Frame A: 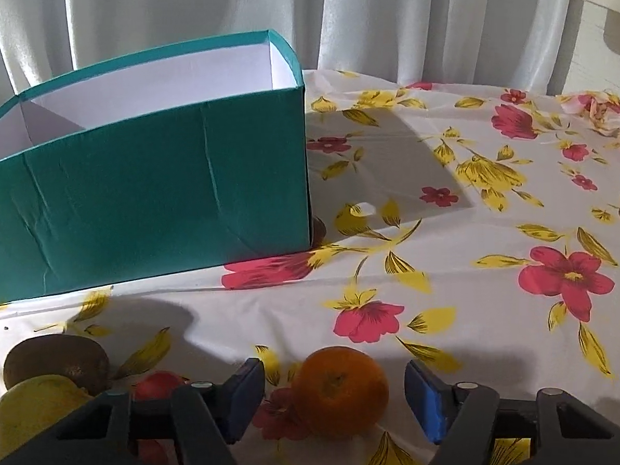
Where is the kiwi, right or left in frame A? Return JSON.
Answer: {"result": "left"}
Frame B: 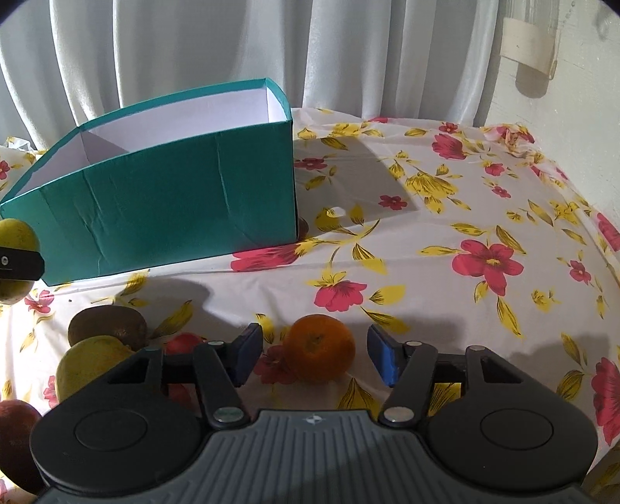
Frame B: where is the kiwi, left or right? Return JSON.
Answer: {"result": "left"}
